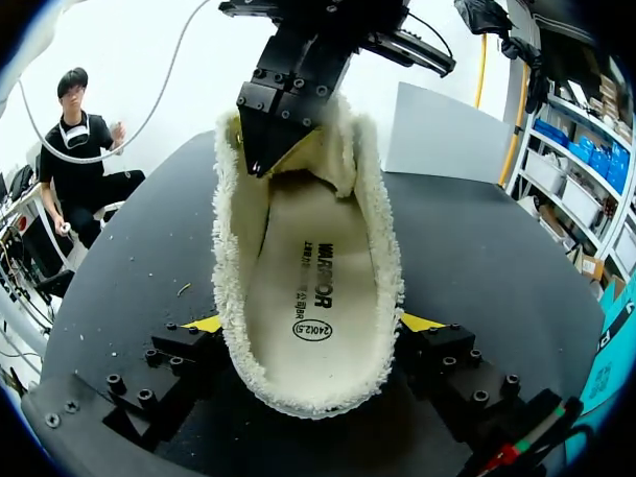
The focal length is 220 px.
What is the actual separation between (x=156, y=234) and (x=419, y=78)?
154.2 centimetres

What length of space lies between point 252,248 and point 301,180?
0.085 m

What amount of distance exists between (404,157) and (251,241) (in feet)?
0.917

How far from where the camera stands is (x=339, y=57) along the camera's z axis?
77 millimetres

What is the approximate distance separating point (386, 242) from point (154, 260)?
0.570ft

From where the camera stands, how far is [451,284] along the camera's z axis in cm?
14.8

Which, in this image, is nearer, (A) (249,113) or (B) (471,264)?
(A) (249,113)

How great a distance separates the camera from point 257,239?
0.126m

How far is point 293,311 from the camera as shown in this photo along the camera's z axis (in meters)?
0.098

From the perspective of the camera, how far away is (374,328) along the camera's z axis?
88mm

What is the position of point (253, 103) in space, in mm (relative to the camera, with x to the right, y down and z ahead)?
(-32, -67, 91)

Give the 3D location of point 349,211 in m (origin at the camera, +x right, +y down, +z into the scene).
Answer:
(0.023, -0.020, 0.158)

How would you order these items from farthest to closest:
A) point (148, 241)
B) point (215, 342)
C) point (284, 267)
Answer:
point (148, 241) → point (284, 267) → point (215, 342)

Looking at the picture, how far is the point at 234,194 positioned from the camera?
0.093 metres

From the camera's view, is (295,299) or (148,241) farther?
(148,241)

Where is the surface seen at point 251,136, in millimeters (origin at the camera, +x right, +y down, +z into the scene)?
(-34, -52, 100)

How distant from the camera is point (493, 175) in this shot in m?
0.349

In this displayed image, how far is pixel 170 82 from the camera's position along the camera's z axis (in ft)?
2.616

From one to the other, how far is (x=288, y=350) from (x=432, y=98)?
345 millimetres

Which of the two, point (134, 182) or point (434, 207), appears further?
point (134, 182)

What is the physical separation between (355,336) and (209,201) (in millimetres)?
203

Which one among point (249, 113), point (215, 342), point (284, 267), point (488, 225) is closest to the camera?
point (215, 342)

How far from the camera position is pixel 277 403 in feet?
0.193
